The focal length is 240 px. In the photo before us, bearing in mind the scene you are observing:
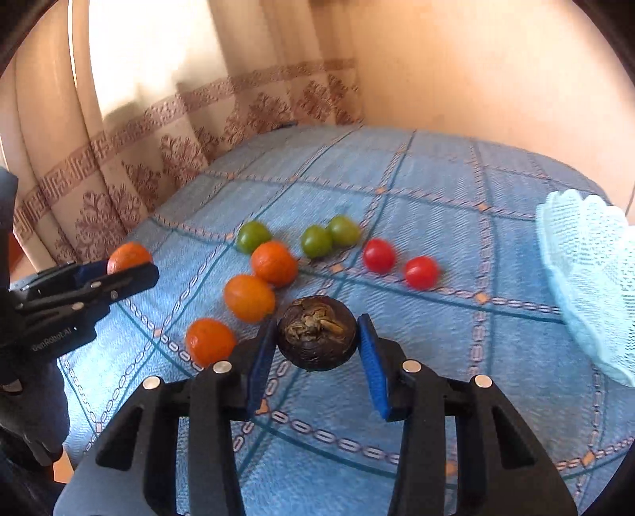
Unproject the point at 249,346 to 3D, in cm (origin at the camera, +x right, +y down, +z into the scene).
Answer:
(-2.6, 3.4, 8.9)

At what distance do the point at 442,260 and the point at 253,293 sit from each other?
0.525ft

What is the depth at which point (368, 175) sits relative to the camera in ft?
1.02

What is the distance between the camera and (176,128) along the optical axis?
0.37 meters

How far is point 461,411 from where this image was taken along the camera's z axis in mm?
59

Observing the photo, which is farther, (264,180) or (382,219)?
(264,180)

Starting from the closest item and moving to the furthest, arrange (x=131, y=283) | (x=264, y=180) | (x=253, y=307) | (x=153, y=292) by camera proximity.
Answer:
1. (x=131, y=283)
2. (x=253, y=307)
3. (x=153, y=292)
4. (x=264, y=180)

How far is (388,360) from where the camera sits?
0.262ft

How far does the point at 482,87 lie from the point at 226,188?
1029mm

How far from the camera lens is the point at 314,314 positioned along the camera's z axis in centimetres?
10.9

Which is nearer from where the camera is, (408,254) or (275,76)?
(408,254)

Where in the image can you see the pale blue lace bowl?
[587,270]

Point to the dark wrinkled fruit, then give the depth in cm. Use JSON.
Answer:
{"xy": [316, 332], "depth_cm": 10.4}

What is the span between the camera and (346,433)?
0.12 metres

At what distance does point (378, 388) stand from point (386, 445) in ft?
0.25

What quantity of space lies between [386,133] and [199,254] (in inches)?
15.93

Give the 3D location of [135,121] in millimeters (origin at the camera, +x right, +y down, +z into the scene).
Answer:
(-374, -290, 343)

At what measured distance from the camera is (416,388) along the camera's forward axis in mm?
63

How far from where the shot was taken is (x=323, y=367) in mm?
106
